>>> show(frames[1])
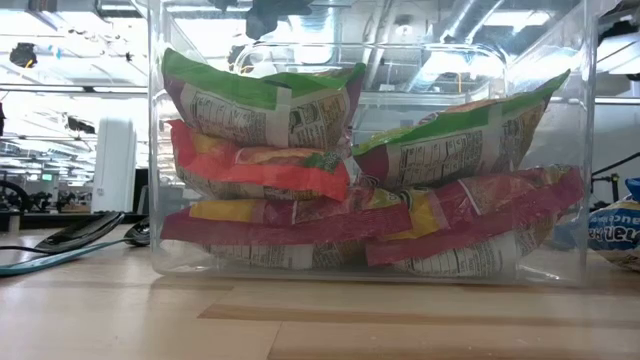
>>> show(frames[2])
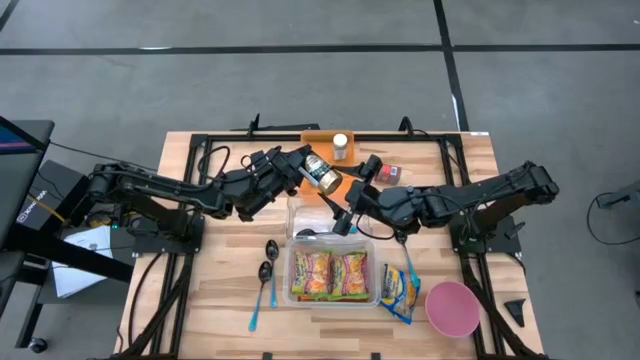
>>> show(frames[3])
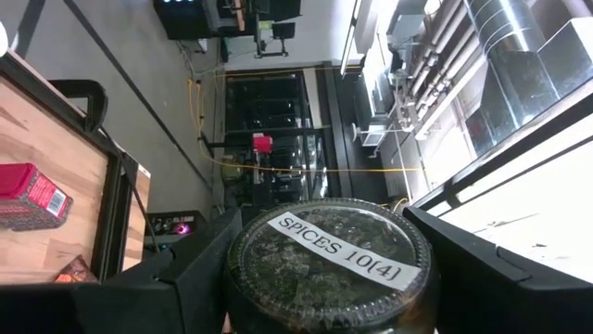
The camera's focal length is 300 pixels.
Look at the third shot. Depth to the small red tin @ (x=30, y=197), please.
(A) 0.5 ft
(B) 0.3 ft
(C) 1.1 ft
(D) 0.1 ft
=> C
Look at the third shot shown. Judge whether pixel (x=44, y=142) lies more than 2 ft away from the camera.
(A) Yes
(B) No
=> B
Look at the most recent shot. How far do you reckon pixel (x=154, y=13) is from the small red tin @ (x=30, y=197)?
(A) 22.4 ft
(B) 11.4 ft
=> B
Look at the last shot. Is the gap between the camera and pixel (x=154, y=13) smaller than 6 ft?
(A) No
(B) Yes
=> A
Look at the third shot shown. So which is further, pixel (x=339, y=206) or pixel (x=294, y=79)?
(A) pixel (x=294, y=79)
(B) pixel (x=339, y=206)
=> A
